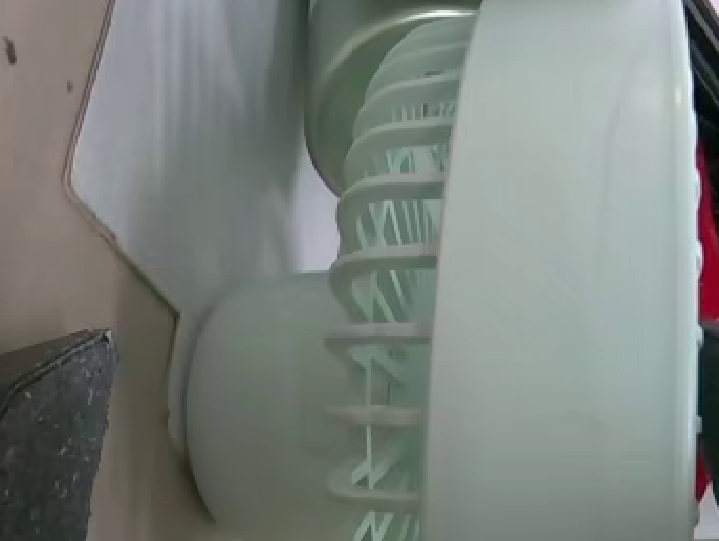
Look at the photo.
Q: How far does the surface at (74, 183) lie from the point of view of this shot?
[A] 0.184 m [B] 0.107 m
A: [B]
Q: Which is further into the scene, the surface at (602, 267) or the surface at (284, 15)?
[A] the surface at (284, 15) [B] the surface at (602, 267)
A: [A]
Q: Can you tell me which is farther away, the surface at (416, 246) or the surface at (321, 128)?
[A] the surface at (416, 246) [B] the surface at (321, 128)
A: [B]
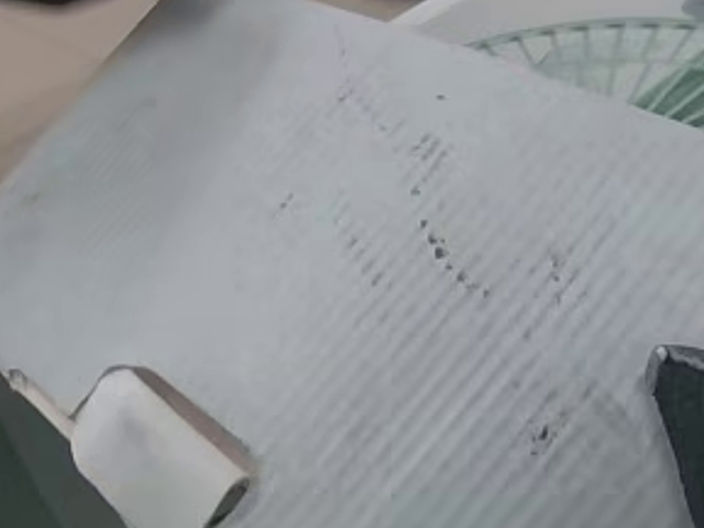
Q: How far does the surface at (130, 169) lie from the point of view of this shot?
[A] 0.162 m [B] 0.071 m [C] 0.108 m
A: [A]
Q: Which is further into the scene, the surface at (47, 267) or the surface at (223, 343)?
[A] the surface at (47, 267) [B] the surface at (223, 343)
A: [A]
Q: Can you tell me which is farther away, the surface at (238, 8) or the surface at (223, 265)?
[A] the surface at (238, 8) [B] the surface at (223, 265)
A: [A]
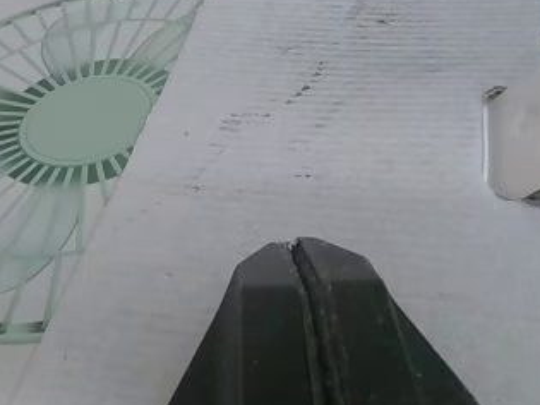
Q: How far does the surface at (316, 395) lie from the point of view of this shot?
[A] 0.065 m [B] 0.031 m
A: [A]
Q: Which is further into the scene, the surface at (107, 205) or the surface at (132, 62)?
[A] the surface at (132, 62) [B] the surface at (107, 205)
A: [A]
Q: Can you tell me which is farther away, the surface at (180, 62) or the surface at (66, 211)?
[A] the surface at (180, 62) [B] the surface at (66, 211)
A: [A]
